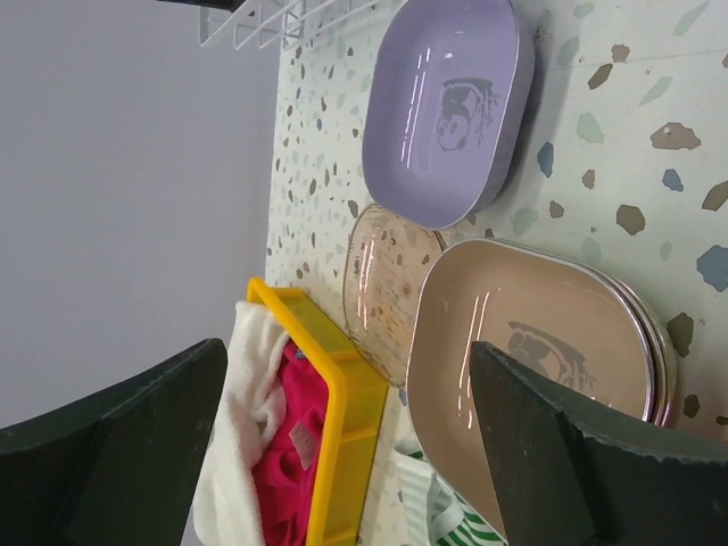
**Viewed in portrait after an anticlockwise quarter-turn, does the tan plate at (542, 307) lie toward the bottom or top?**
top

**Would the horizontal pixel coordinate of the centre be smaller than that of the tan plate at (542, 307)?**
yes

